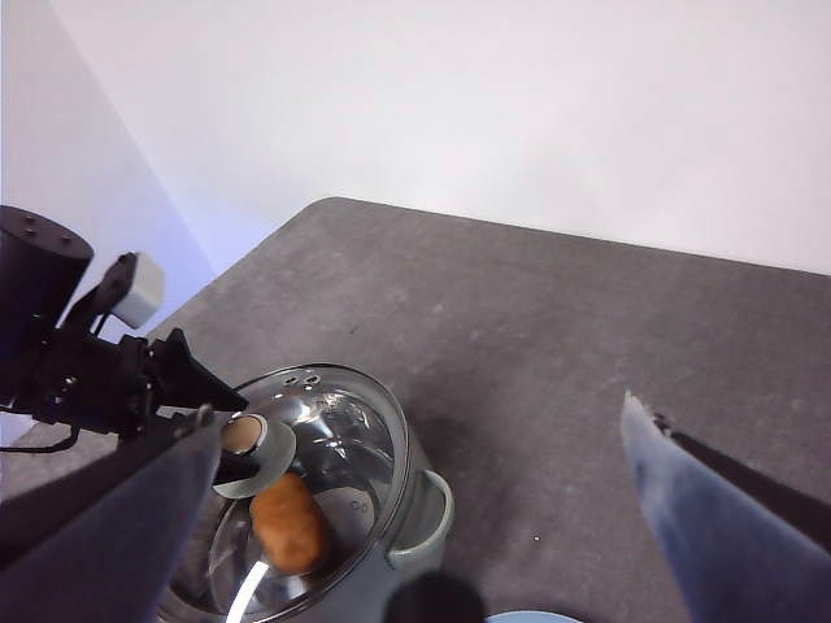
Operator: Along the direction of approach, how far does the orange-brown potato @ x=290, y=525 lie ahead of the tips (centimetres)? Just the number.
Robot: 26.0
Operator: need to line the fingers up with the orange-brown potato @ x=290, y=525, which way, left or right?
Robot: left
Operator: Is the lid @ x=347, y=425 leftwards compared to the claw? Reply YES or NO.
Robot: YES
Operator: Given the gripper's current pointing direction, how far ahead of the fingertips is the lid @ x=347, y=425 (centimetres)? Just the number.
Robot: 35.6
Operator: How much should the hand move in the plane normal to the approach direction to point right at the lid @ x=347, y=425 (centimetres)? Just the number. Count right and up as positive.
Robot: [-7.2, -22.7]
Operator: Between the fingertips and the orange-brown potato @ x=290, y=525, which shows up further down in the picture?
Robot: the orange-brown potato @ x=290, y=525
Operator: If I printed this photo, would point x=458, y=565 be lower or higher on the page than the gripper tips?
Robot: lower
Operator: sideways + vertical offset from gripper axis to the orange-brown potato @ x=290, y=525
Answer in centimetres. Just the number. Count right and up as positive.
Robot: [-10.8, -25.8]
